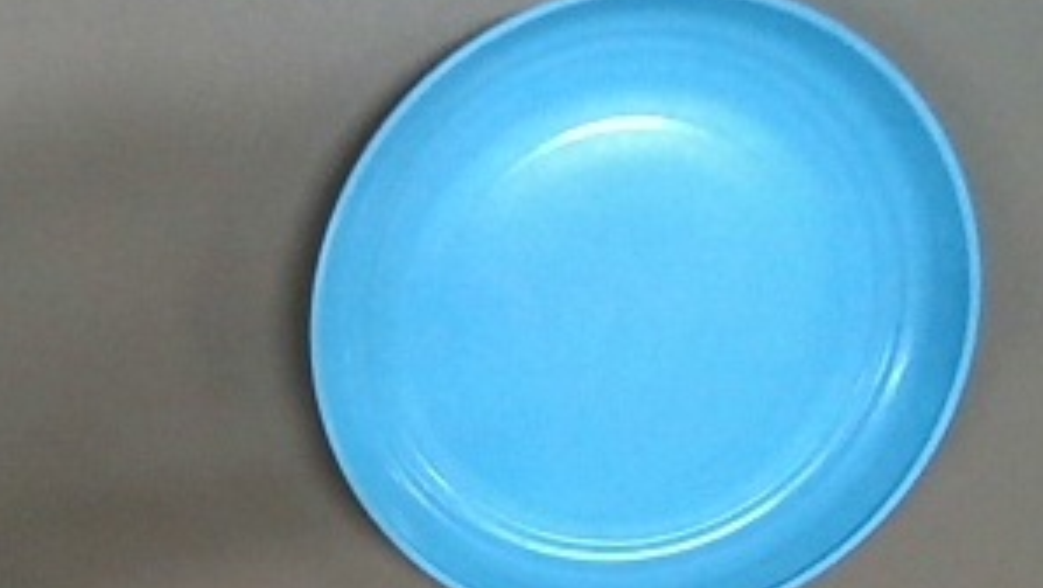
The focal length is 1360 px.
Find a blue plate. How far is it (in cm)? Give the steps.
Position in the image: (649, 302)
Opposite edges: (313, 306), (978, 306)
Span in the image = 978 - 313 = 665 px
Physical span: about 19.8 cm
Depth = focal length * physical span / span in the image = 1360 * 19.8 / 665 = 40.5 cm
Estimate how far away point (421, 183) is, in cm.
40.0
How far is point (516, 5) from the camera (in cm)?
39.3
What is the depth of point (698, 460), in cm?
43.2
